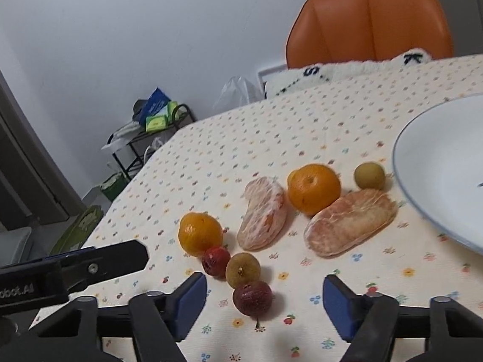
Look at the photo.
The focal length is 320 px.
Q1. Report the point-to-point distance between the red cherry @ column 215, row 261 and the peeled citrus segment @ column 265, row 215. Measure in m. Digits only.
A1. 0.055

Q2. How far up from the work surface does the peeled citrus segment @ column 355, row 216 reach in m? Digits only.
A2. 0.020

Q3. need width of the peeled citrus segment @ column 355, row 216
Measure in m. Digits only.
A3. 0.036

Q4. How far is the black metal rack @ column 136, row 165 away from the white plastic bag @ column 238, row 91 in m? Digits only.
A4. 1.014

